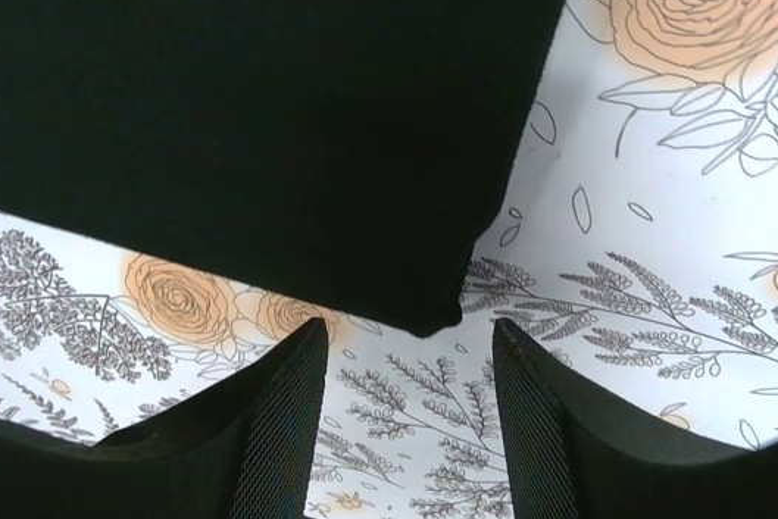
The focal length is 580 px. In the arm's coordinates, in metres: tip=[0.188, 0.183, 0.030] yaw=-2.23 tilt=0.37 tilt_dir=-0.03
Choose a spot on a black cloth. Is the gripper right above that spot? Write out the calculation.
Black cloth: pixel (271, 93)
Spot straight below the gripper: (422, 293)
Error right in the picture ≈ -0.036 m
Error up in the picture ≈ 0.055 m
Picture right, in the arm's axes = (cos(yaw), sin(yaw)) = (cos(-2.23), sin(-2.23)) = (-0.612, -0.790)
Picture up, in the arm's axes = (-sin(yaw), cos(yaw)) = (0.790, -0.612)
Move = error right × picture right + error up × picture up = -0.036 × (-0.612, -0.790) + 0.055 × (0.790, -0.612) = (0.065, -0.005) m
Goal = tip + move = (0.188, 0.183) + (0.065, -0.005) = (0.253, 0.178) m
Length of the move = √(0.065² + (-0.005)²) = 0.065 m
Lined up (within 0.02 m)? 0.065 ≥ 0.02, so no
